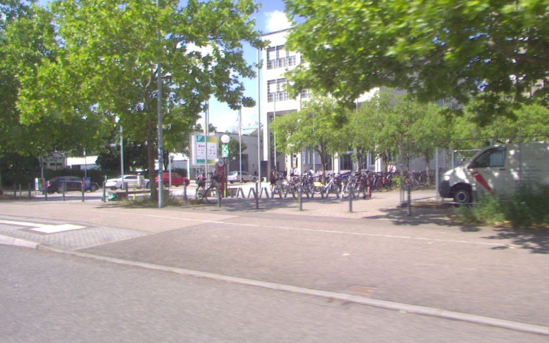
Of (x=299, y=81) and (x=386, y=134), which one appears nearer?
(x=299, y=81)

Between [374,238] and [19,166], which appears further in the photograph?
[19,166]

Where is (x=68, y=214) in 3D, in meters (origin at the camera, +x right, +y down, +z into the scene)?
(-5.84, 1.20, 12.79)

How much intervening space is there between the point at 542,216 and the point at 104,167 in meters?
57.0

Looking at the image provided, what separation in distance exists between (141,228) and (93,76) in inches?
349

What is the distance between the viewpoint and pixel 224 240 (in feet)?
27.1

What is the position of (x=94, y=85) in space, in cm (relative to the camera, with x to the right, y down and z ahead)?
(-686, -317, 1711)

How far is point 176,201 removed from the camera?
16.4m

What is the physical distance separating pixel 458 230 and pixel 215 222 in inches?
222

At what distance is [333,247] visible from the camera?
710 centimetres

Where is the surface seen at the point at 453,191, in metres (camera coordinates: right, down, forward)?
(5.62, 0.62, 12.81)

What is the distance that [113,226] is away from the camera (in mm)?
10332

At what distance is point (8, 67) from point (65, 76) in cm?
905

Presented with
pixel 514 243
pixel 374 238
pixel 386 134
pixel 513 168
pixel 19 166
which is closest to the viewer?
pixel 514 243

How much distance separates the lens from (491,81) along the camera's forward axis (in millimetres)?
12967

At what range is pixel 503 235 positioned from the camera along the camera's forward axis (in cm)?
759

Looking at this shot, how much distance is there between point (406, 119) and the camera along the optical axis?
27.3 m

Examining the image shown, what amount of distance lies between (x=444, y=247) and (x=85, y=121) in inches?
953

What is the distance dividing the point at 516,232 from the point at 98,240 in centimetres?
820

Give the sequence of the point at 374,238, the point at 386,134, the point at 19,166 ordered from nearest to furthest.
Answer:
the point at 374,238
the point at 386,134
the point at 19,166

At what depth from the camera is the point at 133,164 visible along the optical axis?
61991mm

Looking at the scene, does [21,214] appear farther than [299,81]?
Yes

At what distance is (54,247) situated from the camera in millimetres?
8453
